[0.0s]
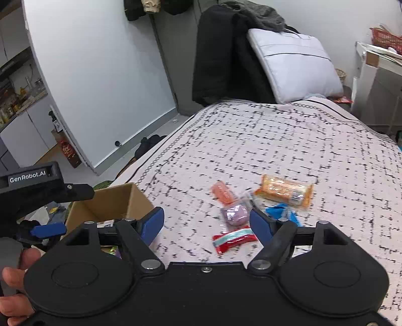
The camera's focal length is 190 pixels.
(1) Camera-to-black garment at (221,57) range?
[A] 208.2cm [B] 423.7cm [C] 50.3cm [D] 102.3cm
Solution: [C] 50.3cm
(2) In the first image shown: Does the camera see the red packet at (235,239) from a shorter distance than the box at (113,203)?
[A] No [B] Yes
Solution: [B] Yes
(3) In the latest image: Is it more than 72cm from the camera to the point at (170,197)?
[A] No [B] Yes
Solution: [A] No
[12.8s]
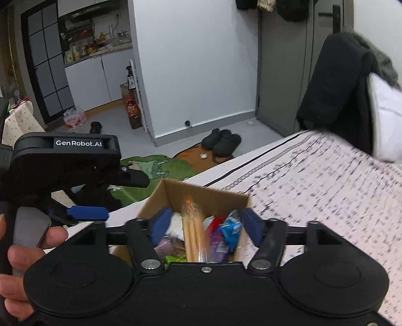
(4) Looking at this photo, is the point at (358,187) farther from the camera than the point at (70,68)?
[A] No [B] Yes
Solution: [A] No
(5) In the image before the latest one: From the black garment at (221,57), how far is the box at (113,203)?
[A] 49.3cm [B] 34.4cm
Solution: [A] 49.3cm
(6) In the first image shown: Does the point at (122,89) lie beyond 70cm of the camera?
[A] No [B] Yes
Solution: [B] Yes
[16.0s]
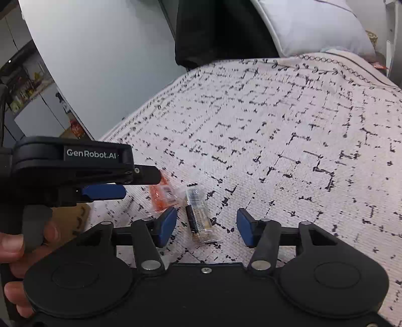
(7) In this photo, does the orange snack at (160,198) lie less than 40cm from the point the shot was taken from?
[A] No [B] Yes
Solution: [B] Yes
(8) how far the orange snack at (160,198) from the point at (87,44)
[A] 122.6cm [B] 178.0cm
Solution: [A] 122.6cm
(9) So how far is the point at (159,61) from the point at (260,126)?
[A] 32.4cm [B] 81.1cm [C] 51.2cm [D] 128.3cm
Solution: [D] 128.3cm
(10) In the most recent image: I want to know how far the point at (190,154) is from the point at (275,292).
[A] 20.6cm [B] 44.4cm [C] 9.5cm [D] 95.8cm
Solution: [A] 20.6cm
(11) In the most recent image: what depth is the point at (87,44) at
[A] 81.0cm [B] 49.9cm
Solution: [A] 81.0cm
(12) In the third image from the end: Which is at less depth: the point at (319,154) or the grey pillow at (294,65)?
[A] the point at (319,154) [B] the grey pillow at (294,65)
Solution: [A] the point at (319,154)
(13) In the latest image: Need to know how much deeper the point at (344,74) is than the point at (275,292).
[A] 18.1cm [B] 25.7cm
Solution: [A] 18.1cm
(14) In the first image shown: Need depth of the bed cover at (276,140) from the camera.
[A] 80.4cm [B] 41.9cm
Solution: [B] 41.9cm
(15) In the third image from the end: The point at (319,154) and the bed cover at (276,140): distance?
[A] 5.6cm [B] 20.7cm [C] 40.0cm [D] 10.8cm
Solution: [D] 10.8cm
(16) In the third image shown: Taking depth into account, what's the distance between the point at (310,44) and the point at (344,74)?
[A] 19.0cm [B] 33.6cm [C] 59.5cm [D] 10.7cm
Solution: [D] 10.7cm
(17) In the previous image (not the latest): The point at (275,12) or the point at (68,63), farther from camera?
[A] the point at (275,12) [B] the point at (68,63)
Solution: [B] the point at (68,63)
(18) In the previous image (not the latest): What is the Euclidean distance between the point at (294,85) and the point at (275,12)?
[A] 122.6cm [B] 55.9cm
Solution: [B] 55.9cm
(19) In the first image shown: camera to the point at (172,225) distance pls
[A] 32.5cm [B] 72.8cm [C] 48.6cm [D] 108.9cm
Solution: [A] 32.5cm
